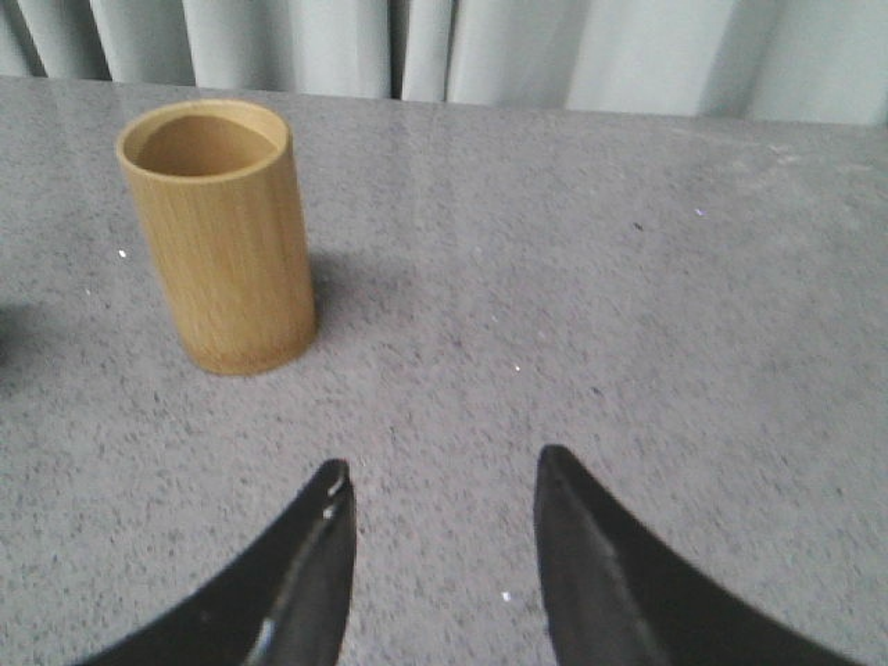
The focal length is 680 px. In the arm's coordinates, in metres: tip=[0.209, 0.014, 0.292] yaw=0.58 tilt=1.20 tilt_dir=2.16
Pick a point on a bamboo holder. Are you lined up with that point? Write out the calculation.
Bamboo holder: pixel (211, 200)
Where the gripper would land if it went straight down: below the picture
Gap right in the picture: about -0.103 m
Gap up in the picture: about 0.188 m
Picture right, in the arm's axes = (cos(yaw), sin(yaw)) = (cos(0.58), sin(0.58)) = (0.836, 0.548)
Picture up, in the arm's axes = (-sin(yaw), cos(yaw)) = (-0.548, 0.836)
Move = gap right * picture right + gap up * picture up = -0.103 * (0.836, 0.548) + 0.188 * (-0.548, 0.836) = (-0.189, 0.101) m
New position = tip + move = (0.209, 0.014) + (-0.189, 0.101) = (0.020, 0.115) m
Distance to move = sqrt((-0.189)^2 + 0.101^2) = 0.214 m
Lined up (within 0.02 m)? 0.214 >= 0.02, so no
